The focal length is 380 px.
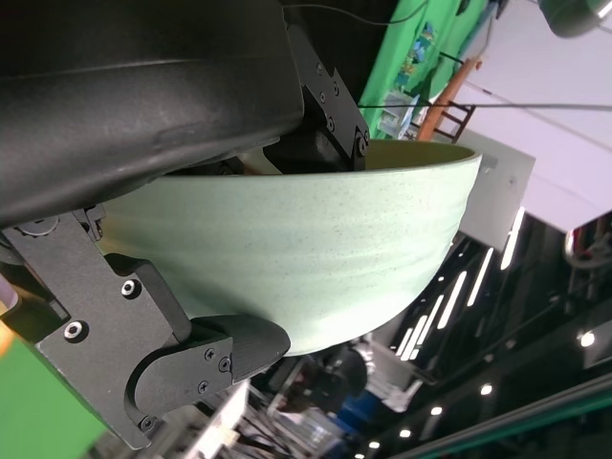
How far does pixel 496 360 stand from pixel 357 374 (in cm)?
374.3

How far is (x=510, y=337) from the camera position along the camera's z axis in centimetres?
476.1

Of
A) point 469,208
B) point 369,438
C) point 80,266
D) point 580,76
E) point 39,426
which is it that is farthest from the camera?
point 369,438

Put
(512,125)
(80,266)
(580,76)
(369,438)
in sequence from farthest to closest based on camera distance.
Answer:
(369,438) → (512,125) → (580,76) → (80,266)

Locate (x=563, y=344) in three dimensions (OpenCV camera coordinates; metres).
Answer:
(2.640, 1.204, 3.894)

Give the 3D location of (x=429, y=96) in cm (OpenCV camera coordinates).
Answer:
(39.0, -44.8, 124.6)

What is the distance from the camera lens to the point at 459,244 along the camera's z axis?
233.48 inches

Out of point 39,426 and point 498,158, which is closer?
point 39,426

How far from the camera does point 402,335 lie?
596.5cm

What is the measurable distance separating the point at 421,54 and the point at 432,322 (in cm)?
550.8

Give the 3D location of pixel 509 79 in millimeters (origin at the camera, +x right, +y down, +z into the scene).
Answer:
(867, -665, 1638)

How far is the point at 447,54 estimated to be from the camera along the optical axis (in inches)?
41.55

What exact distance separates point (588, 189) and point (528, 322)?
332.2 centimetres

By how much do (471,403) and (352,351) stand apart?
151.19 inches

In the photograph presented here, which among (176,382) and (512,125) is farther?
(512,125)

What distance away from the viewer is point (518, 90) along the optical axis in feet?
5.400

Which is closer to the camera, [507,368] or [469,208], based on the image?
[469,208]

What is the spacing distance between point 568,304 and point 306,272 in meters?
4.988

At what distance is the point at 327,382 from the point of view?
326.5 centimetres

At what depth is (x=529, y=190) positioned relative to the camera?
2.012 m

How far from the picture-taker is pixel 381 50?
72.4cm

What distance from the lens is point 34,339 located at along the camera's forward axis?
70 millimetres

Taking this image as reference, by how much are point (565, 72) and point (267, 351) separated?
186.0cm
